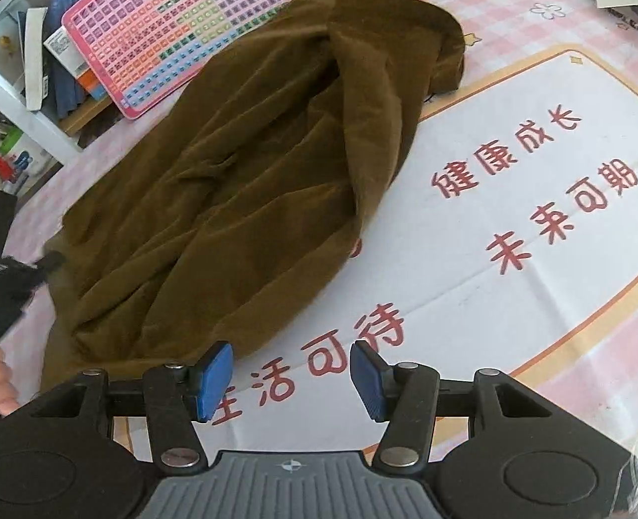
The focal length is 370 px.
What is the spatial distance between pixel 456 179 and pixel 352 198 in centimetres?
7.1

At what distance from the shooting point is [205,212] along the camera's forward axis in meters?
0.290

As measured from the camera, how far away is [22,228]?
0.484 m

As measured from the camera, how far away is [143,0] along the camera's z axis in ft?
1.255

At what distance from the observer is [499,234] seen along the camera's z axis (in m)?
0.204

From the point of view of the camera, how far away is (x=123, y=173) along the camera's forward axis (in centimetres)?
32.8

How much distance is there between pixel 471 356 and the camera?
179 millimetres

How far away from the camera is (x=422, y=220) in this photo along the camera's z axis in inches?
8.95

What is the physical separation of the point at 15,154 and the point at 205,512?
2.456 ft

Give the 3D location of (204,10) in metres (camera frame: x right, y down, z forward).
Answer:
(-0.151, -0.343, 0.411)

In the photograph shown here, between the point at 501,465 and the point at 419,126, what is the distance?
257 millimetres

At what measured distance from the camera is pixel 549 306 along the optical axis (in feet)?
0.570

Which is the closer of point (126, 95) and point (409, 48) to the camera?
point (409, 48)

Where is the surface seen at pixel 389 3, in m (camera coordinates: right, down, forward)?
(0.065, -0.220, 0.263)

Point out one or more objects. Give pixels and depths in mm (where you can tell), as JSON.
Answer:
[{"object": "brown garment", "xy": [250, 177]}, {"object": "white printed mat", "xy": [526, 207], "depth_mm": 204}, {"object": "pink keyboard toy", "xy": [171, 13], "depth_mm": 402}]

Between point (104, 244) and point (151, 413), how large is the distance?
29.4 centimetres

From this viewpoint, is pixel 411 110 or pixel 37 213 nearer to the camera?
pixel 411 110
